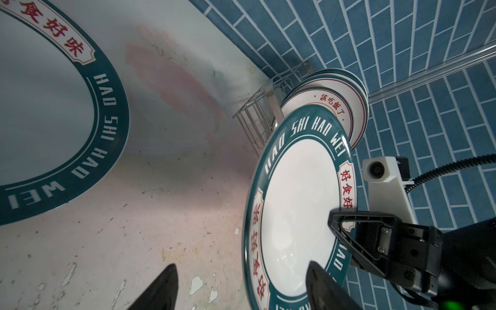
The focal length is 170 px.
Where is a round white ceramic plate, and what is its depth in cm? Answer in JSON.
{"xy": [64, 109], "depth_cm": 15.9}
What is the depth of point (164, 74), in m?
0.260
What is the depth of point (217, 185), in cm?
29.4
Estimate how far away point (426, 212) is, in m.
0.584
